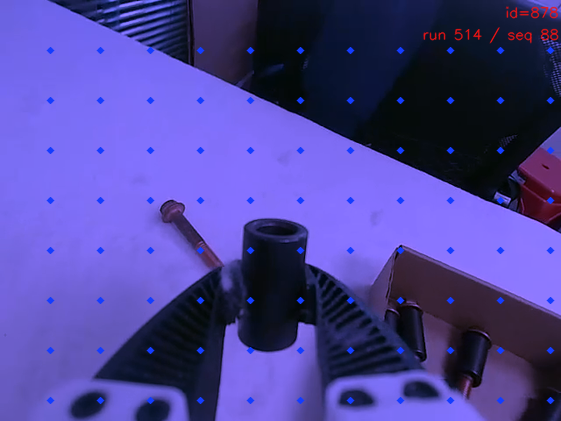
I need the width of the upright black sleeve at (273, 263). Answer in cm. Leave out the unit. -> 2.0
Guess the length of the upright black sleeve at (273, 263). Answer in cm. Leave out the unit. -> 4.2
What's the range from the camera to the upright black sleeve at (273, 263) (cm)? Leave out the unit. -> 11.6
